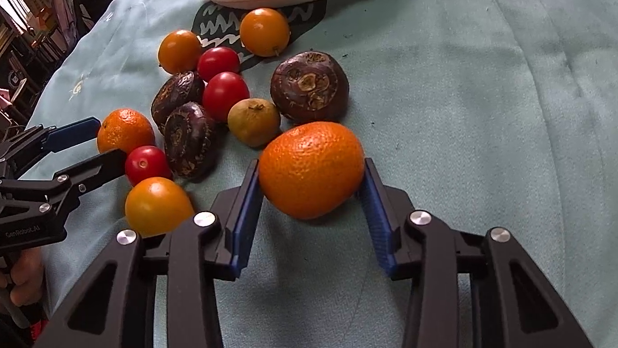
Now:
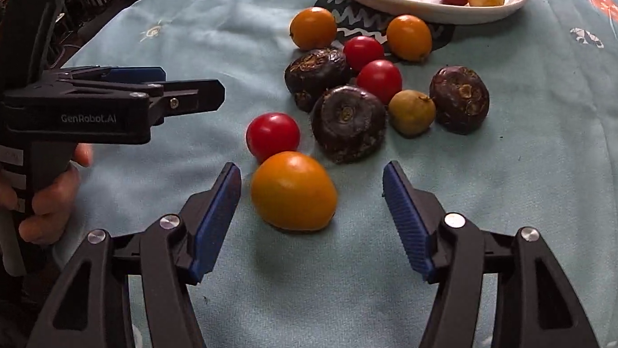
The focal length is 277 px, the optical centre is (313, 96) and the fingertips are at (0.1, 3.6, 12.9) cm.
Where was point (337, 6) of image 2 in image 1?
[210, 16]
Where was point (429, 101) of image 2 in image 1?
[262, 107]
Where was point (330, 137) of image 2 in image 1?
[170, 163]
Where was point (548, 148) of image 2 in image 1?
[440, 124]
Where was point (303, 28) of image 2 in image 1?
[167, 56]
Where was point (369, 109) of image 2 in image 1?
[187, 133]
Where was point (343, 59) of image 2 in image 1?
[190, 81]
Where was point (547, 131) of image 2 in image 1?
[439, 101]
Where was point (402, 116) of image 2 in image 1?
[237, 131]
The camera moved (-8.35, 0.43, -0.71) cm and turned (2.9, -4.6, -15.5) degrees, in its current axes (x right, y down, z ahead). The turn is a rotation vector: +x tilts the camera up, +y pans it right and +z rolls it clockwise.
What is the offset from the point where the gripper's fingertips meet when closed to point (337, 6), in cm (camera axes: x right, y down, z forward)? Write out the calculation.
In image 1: (210, 16)
Lens distortion: too large to triangulate
Estimated depth: about 27.5 cm
Right of the camera: about 2.4 cm
Down from the camera: about -9.4 cm
From the fingertips = (right, down, depth) - fingertips = (2.4, -9.4, 27.5) - (0.1, 3.6, 12.9) = (2.3, -13.0, 14.6) cm
Is that point where the fingertips would close? no
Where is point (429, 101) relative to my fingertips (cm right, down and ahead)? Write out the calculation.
In image 1: (262, 107)
Lens distortion: small
Corrected for the turn = (262, 107) rotated by (-2.9, 4.6, 15.5) degrees = (281, 110)
Shift in x = 281 - 429 = -148 px
Pixels from centre = 281 - 313 = -32 px
Depth = (focal length * move right - pixels from centre * move ahead) / shift = (277 * (-8.35) - (-32) * (-0.71)) / (-148) = (-2312.95 - 22.72) / (-148) = -2335.67 / (-148) = 15.8 cm
Right of the camera: about 7.0 cm
Down from the camera: about 0.3 cm
From the fingertips = (right, down, depth) - fingertips = (7.0, 0.3, 15.8) - (0.1, 3.6, 12.9) = (6.9, -3.3, 2.9) cm
Is that point where the fingertips would close? no
